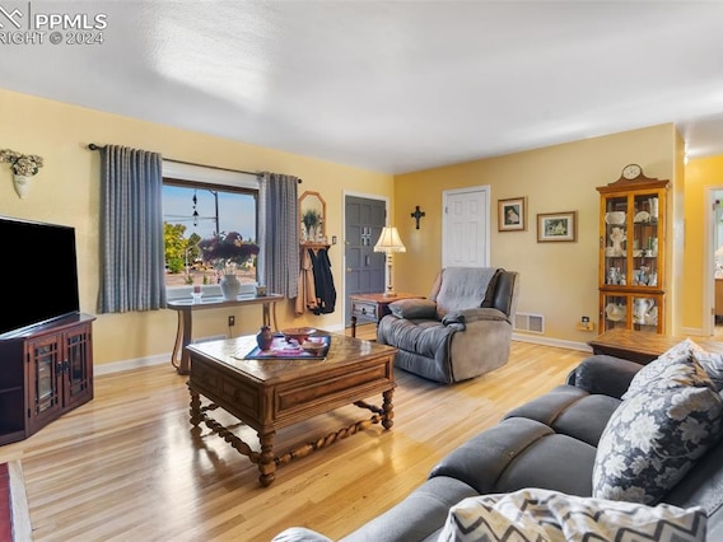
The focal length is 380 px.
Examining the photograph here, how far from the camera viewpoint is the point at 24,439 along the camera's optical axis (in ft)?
7.61

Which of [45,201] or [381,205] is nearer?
[45,201]

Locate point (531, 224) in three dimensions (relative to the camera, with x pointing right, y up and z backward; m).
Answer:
(2.16, 0.59, -4.89)

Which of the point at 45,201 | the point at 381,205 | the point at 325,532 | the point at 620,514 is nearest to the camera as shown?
the point at 620,514

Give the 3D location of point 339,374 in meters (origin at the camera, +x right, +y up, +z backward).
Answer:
(-0.13, -0.60, -2.19)

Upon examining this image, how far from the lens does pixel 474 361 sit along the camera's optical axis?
3.32 metres

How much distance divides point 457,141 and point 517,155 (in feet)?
3.25

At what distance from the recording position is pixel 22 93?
3.09 metres

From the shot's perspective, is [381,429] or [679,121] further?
[679,121]

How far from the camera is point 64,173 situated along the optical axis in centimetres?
332

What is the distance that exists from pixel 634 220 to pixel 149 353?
17.1ft

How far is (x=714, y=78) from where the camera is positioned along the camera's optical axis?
290 cm

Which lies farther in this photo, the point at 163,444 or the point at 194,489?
the point at 163,444

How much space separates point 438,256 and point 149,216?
394 cm

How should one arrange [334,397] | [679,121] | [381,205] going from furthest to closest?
[381,205] > [679,121] > [334,397]

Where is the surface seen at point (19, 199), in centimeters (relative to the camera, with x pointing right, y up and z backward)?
(-283, 59, -311)

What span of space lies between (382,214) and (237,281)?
3042 mm

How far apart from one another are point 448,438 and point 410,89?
259cm

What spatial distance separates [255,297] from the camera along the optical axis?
13.9ft

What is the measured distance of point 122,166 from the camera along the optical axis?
139 inches

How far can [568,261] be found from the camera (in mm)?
4597

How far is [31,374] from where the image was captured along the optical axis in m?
2.40

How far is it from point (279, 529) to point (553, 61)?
3.19m
